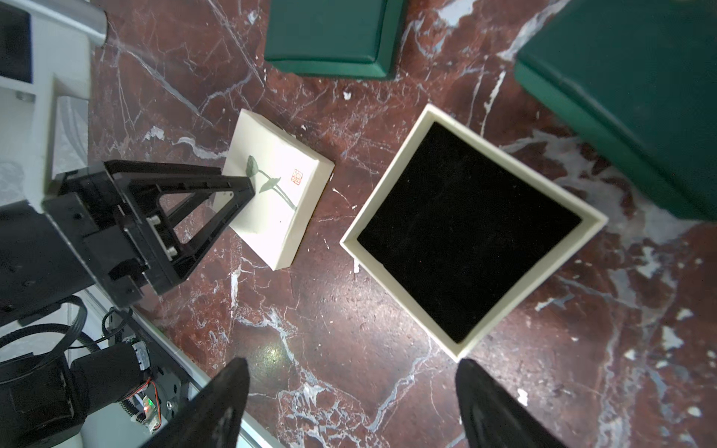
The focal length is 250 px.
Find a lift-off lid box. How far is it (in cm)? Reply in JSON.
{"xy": [462, 232], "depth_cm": 13.4}
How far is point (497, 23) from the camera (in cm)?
13.5
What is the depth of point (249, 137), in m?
0.199
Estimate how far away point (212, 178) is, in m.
0.172
